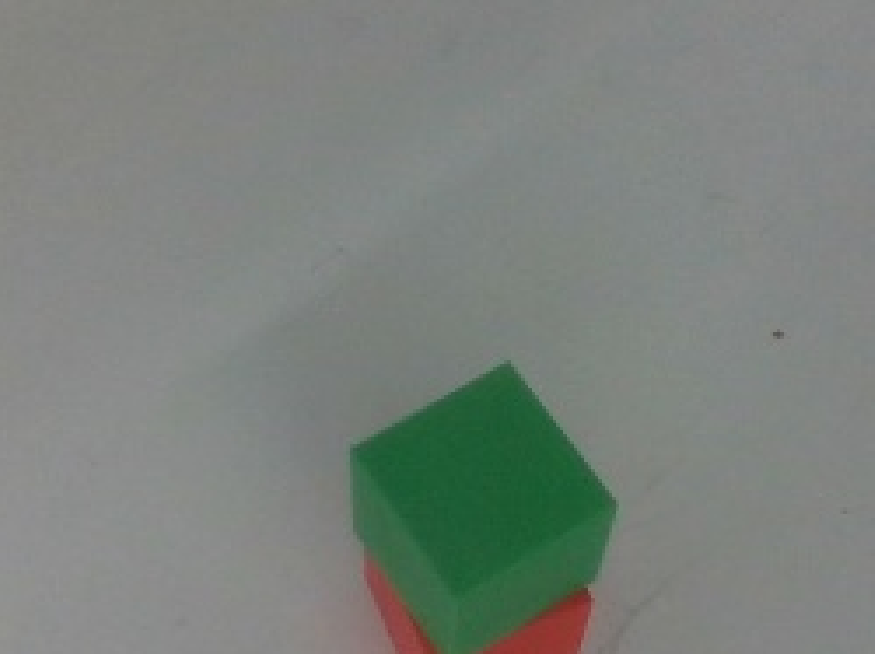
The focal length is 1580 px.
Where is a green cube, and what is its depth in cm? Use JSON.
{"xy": [477, 494], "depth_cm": 40.8}
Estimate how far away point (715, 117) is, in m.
0.615
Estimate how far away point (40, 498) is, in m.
0.529
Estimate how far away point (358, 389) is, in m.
0.552
